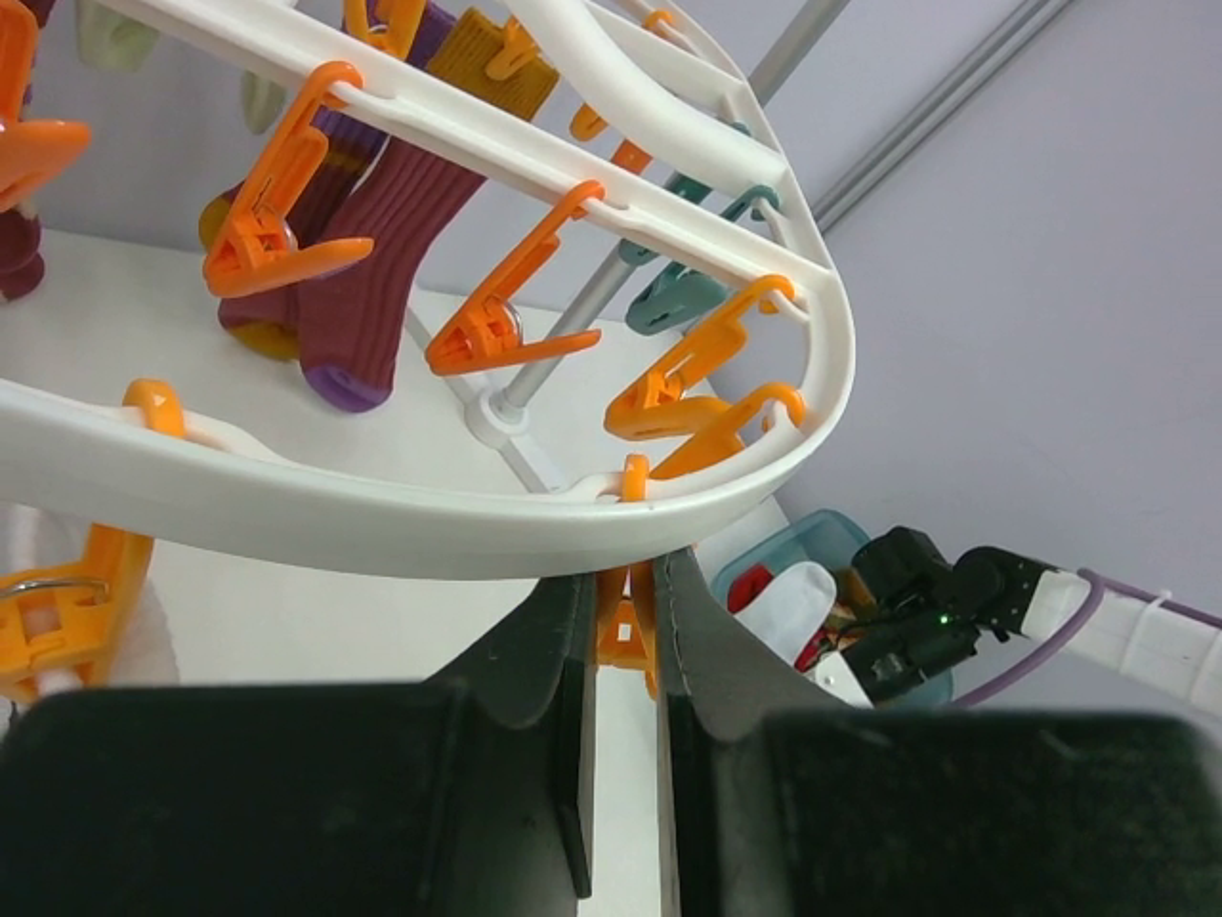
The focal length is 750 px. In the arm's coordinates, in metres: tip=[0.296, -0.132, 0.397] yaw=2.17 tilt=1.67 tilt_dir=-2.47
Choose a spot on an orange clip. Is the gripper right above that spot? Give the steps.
Orange clip: at (256, 256)
Where the gripper would land: (625, 555)
Offset right in the image: about -0.092 m
Offset up in the image: about 0.077 m
Image right, in the arm's axes = (cos(yaw), sin(yaw)) = (cos(2.17), sin(2.17)) = (-0.564, 0.826)
Image up, in the arm's axes = (-sin(yaw), cos(yaw)) = (-0.826, -0.564)
Move = offset right * image right + offset up * image up = -0.092 * (-0.564, 0.826) + 0.077 * (-0.826, -0.564) = (-0.012, -0.119) m
Target = tip + move = (0.296, -0.132) + (-0.012, -0.119) = (0.284, -0.251) m
Distance to move = sqrt((-0.012)^2 + (-0.119)^2) = 0.120 m
Lined up (within 0.02 m)? 0.120 >= 0.02, so no
